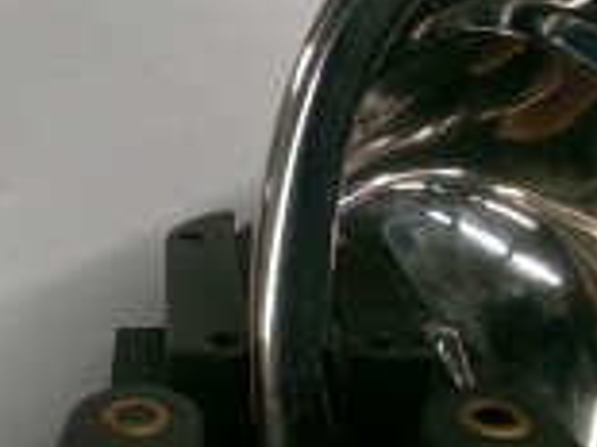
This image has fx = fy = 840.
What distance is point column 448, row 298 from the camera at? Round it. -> about 17 cm
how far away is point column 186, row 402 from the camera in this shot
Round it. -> about 7 cm
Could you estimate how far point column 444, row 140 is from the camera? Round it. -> about 17 cm
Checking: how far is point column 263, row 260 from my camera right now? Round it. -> about 8 cm
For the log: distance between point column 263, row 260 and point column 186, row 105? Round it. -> about 9 cm
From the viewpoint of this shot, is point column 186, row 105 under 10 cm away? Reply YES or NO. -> NO
